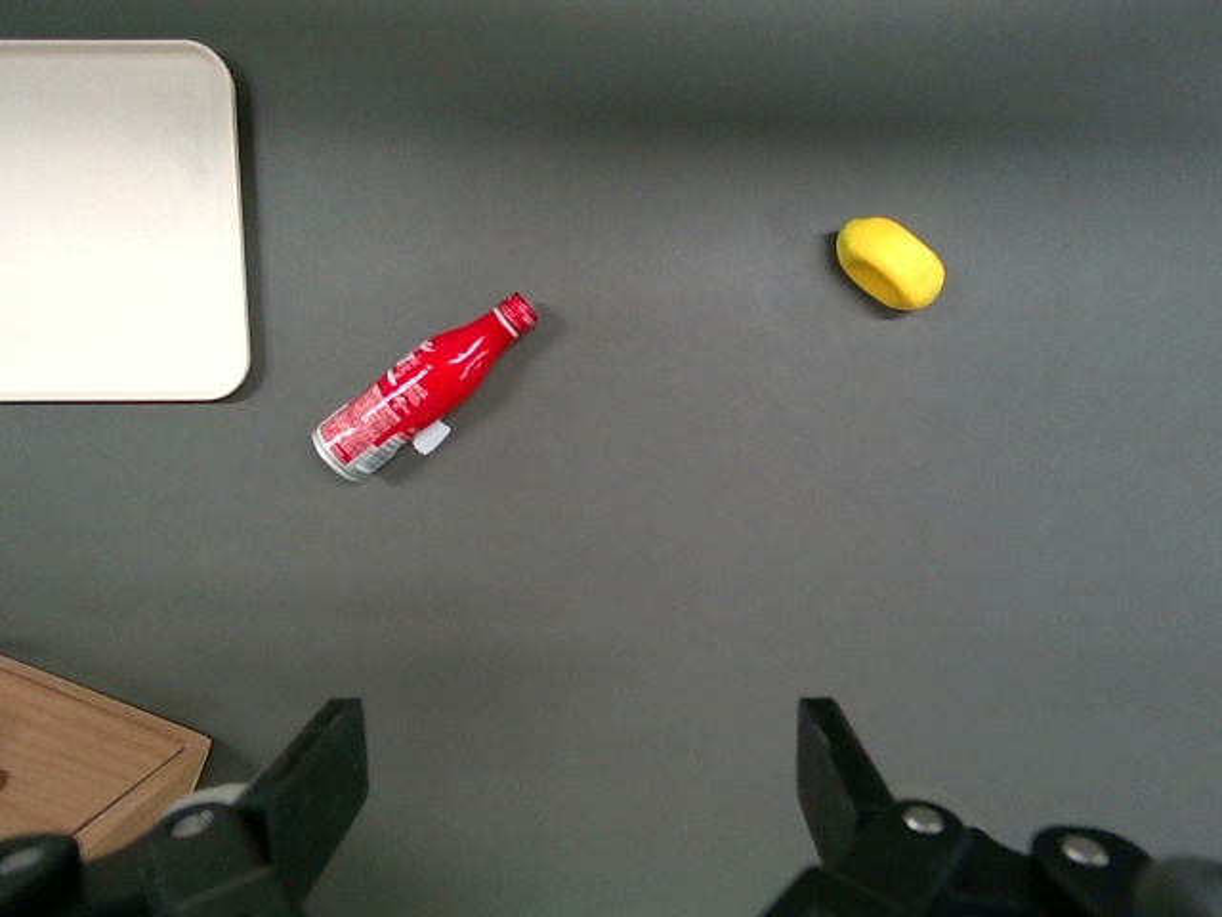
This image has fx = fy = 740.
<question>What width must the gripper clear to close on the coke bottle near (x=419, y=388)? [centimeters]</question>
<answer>~5.1 cm</answer>
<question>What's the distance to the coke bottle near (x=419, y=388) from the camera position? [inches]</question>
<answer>~21.0 in</answer>
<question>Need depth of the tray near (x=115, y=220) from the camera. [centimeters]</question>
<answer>~57.0 cm</answer>
